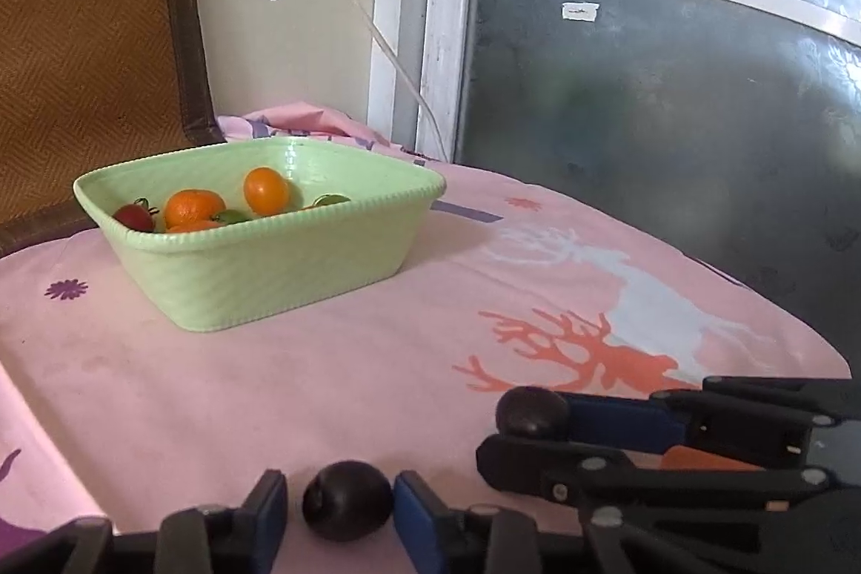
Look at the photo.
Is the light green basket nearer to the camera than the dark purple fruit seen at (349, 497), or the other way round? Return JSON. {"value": "dark purple fruit"}
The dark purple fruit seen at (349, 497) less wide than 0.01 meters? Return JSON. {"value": false}
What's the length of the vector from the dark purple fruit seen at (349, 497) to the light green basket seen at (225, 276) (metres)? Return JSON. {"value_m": 0.120}
